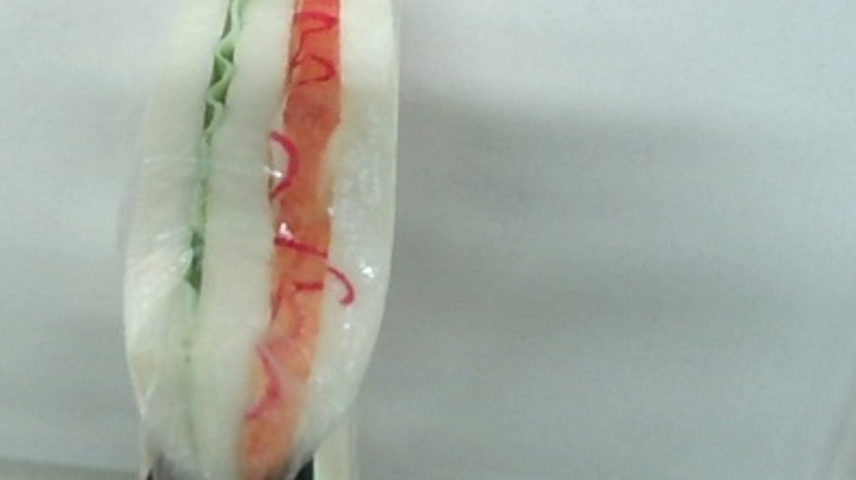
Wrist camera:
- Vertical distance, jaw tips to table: 120mm
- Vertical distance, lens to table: 263mm
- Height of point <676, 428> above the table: 0mm
